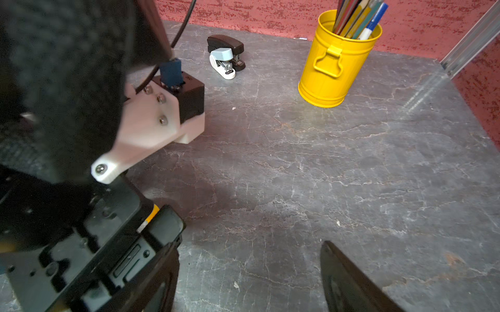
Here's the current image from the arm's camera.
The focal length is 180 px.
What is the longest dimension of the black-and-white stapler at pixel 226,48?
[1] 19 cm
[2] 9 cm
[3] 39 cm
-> 2
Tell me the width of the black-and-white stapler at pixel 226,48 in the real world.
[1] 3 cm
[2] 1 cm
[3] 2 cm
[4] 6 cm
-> 4
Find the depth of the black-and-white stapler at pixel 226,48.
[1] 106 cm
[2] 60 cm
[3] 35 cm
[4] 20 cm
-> 3
